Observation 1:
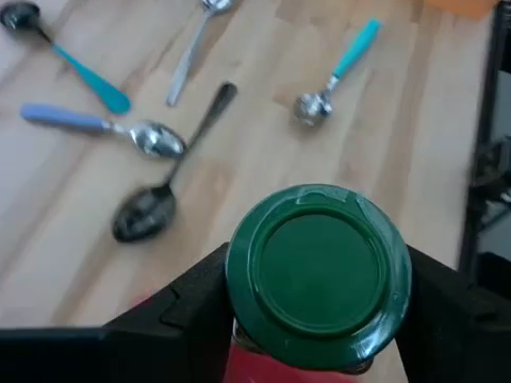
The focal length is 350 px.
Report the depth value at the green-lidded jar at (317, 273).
Depth: 3.0 inches.
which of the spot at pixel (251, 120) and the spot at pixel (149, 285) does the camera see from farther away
The spot at pixel (251, 120), by depth.
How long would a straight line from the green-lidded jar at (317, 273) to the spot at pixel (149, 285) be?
They're about 9.8 inches apart.
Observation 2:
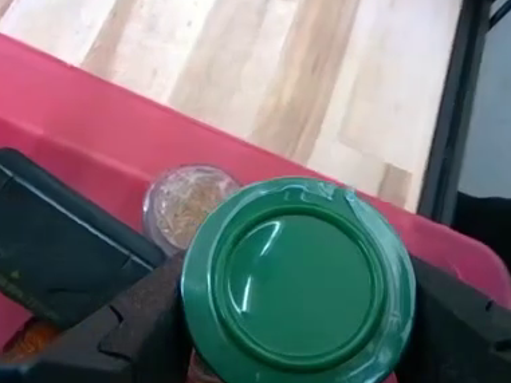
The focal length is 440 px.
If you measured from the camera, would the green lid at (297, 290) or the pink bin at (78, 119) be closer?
The green lid is closest.
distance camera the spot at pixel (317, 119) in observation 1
Estimated at 14.3 inches.
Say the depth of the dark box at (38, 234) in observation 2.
Around 4.2 inches.
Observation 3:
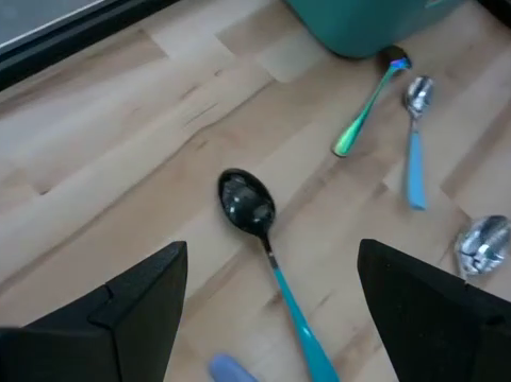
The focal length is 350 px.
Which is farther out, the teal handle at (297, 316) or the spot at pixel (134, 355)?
The teal handle at (297, 316) is more distant.
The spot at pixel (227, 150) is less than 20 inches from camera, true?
Yes
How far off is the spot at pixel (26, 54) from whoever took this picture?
The camera is 10.7 inches from the spot at pixel (26, 54).
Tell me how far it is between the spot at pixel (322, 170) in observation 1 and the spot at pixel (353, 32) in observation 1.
roughly 8.0 inches
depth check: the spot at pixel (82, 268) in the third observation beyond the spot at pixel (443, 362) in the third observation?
Yes
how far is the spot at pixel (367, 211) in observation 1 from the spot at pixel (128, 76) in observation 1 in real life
Best guess: 14.1 inches.
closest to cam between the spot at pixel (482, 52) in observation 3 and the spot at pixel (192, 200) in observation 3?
The spot at pixel (192, 200) in observation 3 is closest.
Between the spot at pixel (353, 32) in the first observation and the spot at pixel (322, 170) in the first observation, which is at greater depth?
The spot at pixel (353, 32) in the first observation is further away.
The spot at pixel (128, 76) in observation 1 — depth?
The camera is 14.8 inches from the spot at pixel (128, 76) in observation 1.
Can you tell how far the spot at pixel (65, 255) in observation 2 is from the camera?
Roughly 4.3 inches.
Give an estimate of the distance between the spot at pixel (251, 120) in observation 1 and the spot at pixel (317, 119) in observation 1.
They're about 2.7 inches apart.
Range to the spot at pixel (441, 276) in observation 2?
Estimated at 3.5 inches.
